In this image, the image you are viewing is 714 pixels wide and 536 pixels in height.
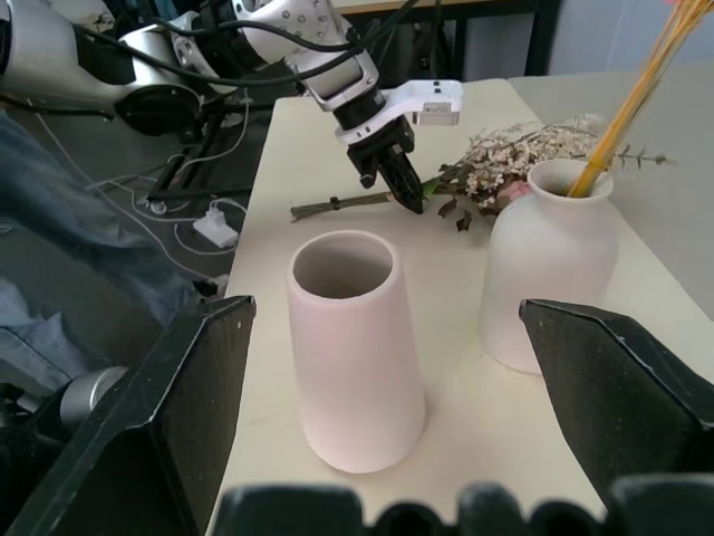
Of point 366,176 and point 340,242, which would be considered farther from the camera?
point 366,176

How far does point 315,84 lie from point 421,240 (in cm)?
17.7

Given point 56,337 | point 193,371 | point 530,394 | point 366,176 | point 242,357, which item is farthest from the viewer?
point 56,337

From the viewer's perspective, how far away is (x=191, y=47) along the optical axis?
1.192 feet

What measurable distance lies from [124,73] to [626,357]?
1.326ft

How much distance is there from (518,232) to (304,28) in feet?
0.77

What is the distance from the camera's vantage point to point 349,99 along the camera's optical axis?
15.50 inches

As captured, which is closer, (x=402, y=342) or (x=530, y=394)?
(x=402, y=342)

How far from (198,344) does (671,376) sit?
0.234 feet

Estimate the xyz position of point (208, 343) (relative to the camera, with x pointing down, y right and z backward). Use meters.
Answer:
(0.013, -0.024, -0.073)

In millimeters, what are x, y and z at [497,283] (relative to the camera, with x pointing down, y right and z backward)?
(10, 94, -286)

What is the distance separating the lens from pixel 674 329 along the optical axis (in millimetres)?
336

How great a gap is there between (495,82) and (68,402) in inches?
29.97

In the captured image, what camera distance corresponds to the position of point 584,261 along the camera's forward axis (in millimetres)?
254

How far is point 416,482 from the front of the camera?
0.26m

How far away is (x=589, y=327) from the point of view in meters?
0.08

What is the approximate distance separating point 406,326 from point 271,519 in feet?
0.60

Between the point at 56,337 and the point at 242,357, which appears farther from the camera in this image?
the point at 56,337

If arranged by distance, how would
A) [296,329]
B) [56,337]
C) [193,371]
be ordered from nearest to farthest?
[193,371] → [296,329] → [56,337]

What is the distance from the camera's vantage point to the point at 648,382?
0.210ft

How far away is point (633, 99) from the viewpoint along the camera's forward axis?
0.756ft

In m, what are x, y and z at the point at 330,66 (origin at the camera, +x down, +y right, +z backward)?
(-0.166, -0.017, -0.365)

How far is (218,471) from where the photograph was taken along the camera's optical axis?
0.250 feet
